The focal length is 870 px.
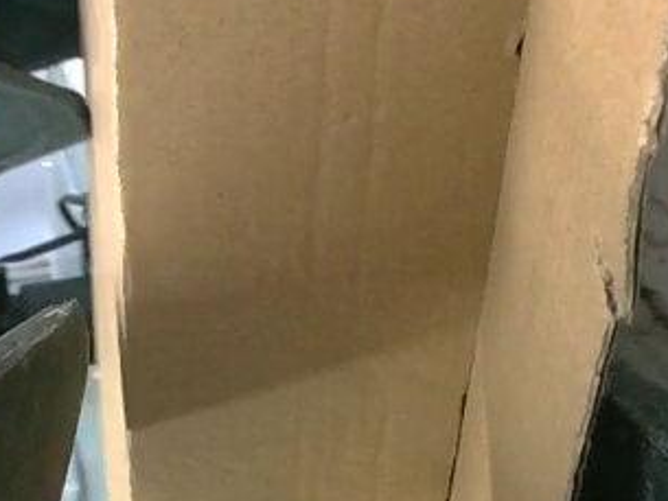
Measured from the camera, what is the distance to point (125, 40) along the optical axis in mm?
96

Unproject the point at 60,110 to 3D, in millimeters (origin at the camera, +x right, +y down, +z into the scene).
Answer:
(-75, -38, 233)

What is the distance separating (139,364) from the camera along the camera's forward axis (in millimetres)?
115

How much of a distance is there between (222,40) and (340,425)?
57 millimetres

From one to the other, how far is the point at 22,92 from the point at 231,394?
0.145m

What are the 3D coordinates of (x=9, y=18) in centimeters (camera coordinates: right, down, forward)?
(-11.7, -8.4, 30.7)

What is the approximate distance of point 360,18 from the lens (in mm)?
98

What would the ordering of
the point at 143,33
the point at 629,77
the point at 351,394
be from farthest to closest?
the point at 351,394
the point at 143,33
the point at 629,77

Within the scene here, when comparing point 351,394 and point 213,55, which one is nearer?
point 213,55

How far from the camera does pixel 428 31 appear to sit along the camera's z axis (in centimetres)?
10.0

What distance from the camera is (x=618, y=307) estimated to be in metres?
0.076

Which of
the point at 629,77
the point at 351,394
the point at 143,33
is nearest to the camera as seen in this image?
the point at 629,77

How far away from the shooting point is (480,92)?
0.104 m

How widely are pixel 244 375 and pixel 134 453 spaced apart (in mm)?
20

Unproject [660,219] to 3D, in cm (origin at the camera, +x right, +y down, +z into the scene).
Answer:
(5.8, -0.6, 15.4)

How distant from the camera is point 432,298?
4.55 inches

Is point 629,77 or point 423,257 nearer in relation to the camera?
point 629,77

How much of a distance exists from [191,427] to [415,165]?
0.158 ft

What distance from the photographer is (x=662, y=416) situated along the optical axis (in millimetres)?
93

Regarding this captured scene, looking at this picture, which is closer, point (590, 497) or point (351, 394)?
point (590, 497)

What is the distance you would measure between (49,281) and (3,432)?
1.637 feet

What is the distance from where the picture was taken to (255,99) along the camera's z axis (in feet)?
0.332

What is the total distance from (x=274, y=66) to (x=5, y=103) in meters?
0.157
